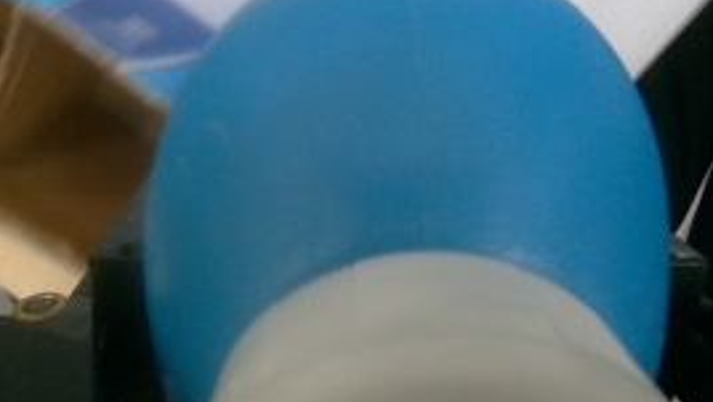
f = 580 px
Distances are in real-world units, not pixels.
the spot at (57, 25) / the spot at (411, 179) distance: 213 mm.
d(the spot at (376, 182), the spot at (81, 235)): 254 mm.
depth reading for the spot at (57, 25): 227 mm.
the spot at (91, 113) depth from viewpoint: 381 mm.
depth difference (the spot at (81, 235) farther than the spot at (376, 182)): 209 mm.
